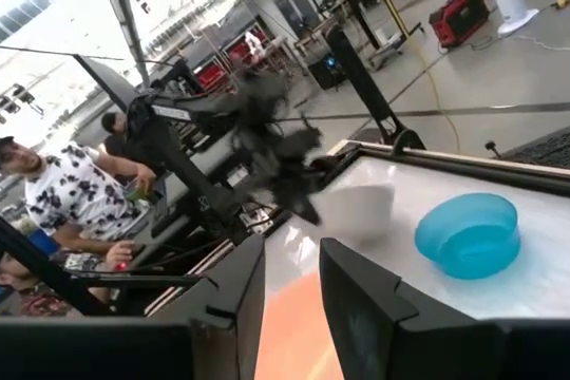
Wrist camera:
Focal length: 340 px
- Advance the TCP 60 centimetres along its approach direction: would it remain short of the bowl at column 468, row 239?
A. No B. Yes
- A
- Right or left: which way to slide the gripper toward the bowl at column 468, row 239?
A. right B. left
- A
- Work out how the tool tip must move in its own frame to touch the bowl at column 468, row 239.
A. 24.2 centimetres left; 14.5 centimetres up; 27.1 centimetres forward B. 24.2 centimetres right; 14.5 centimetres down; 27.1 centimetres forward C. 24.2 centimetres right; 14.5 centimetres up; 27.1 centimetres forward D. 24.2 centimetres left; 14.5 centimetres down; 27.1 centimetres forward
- B
